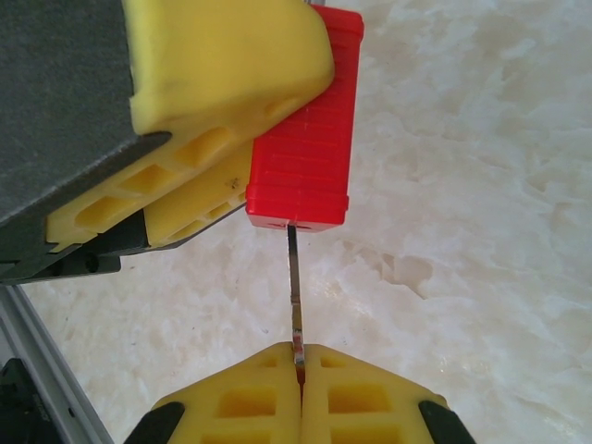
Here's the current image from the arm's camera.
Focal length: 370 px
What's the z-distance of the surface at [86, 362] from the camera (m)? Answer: 0.402 meters or so.
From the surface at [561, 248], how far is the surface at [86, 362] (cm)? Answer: About 46.1 centimeters apart.
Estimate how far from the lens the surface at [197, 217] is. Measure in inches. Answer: It's about 4.3 inches away.
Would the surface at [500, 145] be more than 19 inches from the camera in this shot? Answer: No.
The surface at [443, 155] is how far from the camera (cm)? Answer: 29.3 centimeters from the camera.
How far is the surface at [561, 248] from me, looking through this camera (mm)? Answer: About 233 millimeters.
